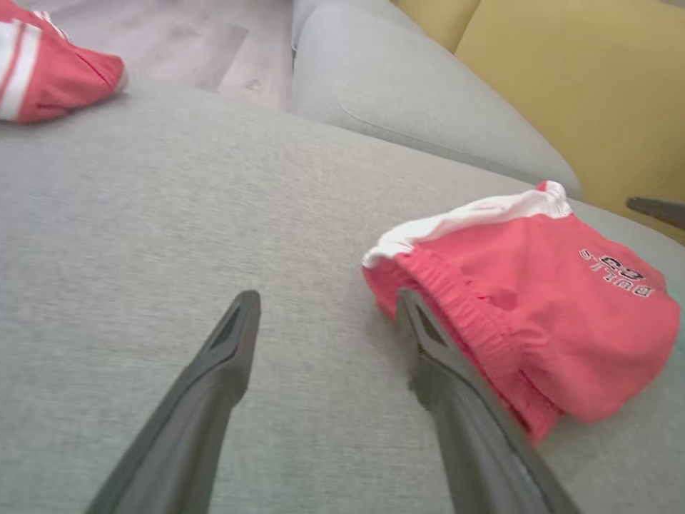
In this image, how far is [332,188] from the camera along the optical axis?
27.4 centimetres

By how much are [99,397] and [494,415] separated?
0.140m

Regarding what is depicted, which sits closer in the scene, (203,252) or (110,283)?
(110,283)

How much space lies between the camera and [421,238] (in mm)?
198

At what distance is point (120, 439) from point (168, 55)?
1630 mm

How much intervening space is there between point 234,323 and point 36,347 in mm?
106

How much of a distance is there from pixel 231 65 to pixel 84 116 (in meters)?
1.468

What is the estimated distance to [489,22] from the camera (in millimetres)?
1274

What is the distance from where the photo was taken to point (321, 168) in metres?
0.294

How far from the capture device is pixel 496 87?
1.144m

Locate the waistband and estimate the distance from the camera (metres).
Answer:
(476, 320), 0.157 metres

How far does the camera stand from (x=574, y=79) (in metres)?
0.854

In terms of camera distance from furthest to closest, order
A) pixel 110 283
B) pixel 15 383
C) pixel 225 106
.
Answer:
pixel 225 106
pixel 110 283
pixel 15 383

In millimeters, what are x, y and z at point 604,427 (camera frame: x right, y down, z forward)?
(153, 99, 200)

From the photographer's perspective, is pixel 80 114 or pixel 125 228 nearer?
pixel 125 228

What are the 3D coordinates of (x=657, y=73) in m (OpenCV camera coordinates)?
(0.599, -0.349, 0.670)

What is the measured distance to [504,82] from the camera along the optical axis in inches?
43.60

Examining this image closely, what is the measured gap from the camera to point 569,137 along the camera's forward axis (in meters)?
0.826
